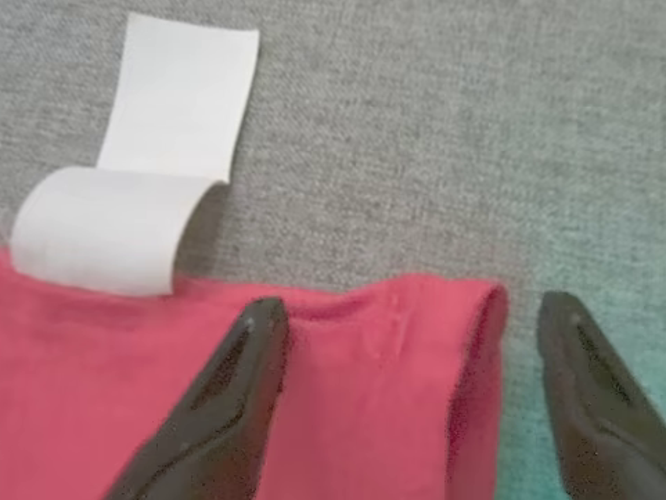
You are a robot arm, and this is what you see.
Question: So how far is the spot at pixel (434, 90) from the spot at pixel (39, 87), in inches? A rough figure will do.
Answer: 3 inches or so.

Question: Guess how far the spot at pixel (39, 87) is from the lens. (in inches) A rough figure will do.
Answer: Estimated at 6 inches.

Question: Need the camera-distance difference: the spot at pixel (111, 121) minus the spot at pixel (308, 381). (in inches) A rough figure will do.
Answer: by 1 inch

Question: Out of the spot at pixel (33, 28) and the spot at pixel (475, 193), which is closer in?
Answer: The spot at pixel (475, 193) is nearer the lens.

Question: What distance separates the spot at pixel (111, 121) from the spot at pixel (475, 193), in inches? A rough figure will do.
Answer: approx 3 inches

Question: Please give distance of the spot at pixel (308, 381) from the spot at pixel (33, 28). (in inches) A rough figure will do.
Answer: I'd say 4 inches.

